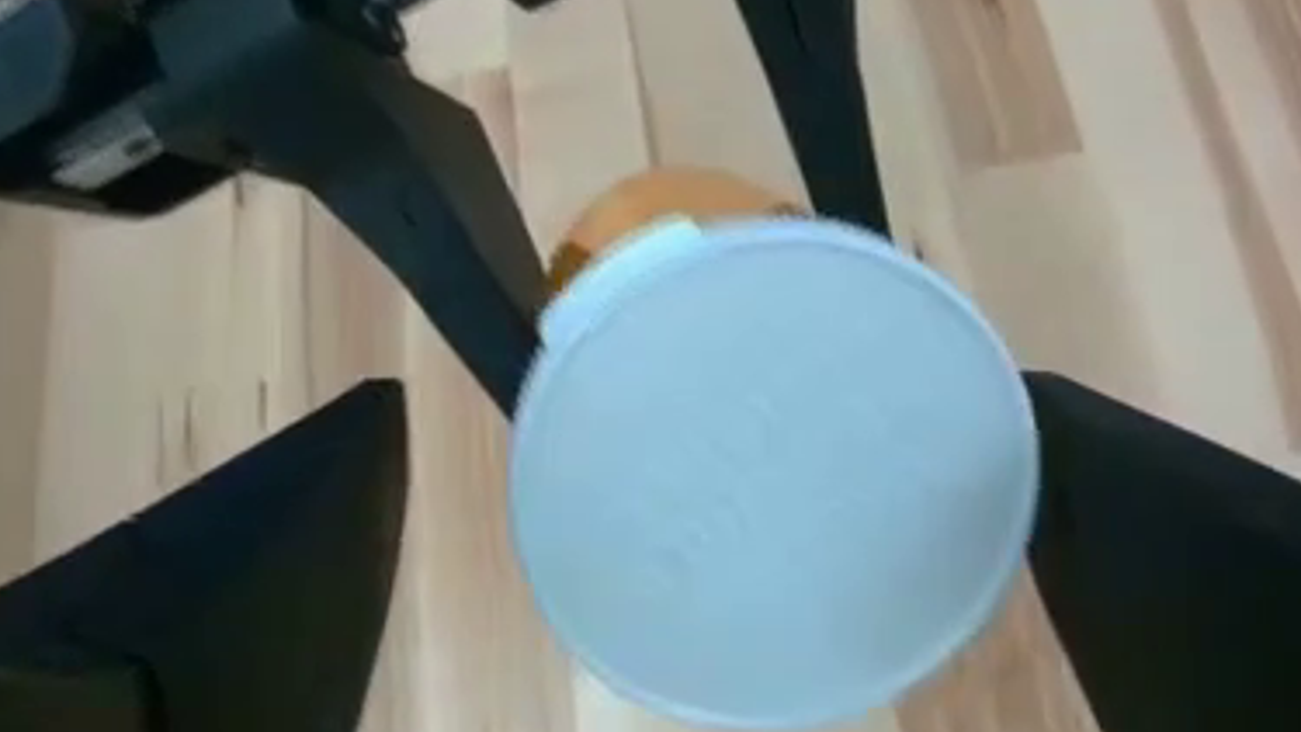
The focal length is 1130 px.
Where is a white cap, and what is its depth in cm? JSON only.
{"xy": [771, 470], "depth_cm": 9.1}
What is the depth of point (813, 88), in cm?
14.4
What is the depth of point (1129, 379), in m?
0.320
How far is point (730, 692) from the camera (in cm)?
9.4
